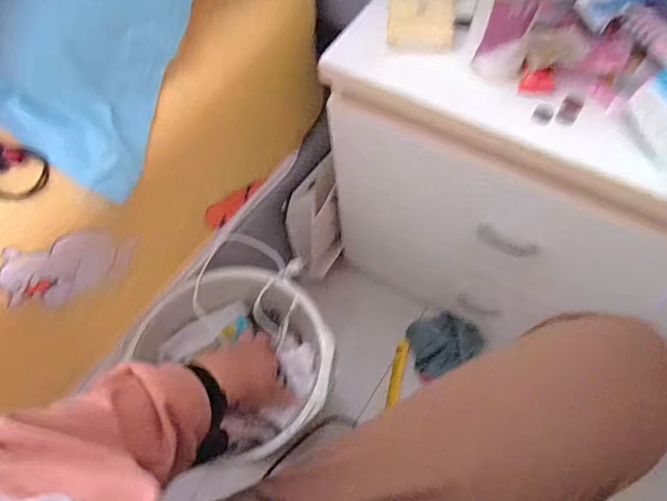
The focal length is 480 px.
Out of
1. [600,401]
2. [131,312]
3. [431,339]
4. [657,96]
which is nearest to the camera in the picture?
[600,401]

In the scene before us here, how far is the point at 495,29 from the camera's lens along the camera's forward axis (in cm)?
45.8

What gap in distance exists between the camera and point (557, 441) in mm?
339

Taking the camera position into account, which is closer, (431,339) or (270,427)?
(270,427)

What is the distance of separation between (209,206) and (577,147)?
44.9 cm

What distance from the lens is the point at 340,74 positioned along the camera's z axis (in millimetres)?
562

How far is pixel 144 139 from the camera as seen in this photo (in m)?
0.515

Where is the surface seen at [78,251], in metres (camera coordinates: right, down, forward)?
(-0.249, 0.004, 0.500)

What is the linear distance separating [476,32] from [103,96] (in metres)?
0.363

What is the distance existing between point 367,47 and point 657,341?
1.437ft

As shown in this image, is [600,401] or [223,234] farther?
[223,234]

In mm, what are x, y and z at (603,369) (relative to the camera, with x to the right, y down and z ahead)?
(214, 95, 354)

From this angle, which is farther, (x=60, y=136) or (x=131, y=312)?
(x=131, y=312)

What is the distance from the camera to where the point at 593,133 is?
0.498m

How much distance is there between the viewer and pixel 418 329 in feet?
2.764

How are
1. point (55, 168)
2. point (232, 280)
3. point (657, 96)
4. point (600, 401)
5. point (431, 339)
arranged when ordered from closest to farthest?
point (600, 401) → point (657, 96) → point (55, 168) → point (232, 280) → point (431, 339)

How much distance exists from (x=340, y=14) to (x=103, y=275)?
42.8 cm

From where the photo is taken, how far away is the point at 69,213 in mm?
470

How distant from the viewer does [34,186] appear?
1.561 ft

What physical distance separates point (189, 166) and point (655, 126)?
1.584 ft

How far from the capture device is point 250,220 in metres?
0.718

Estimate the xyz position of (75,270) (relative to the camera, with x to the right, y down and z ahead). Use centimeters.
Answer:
(-25.7, 2.3, 50.9)

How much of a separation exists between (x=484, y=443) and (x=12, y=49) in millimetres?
540
